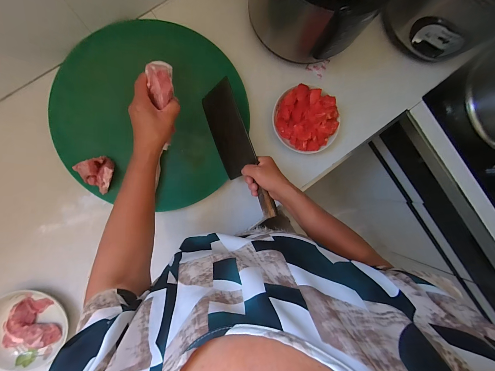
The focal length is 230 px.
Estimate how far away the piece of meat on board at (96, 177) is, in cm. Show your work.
Opposite edges: (72, 166), (108, 191)
Physical size ≈ 9.5 cm
Size in pixels = √((108 − 72)² + (191 − 166)²) = 44 px
Distance = focal length × physical size ÷ size in pixels = 230 × 9.5 ÷ 44 = 49.7 cm
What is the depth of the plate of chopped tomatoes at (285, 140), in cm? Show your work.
Opposite edges: (275, 103), (331, 144)
Physical size ≈ 17.8 cm
Size in pixels = √((331 − 275)² + (144 − 103)²) = 69 px
Distance = focal length × physical size ÷ size in pixels = 230 × 17.8 ÷ 69 = 59.3 cm
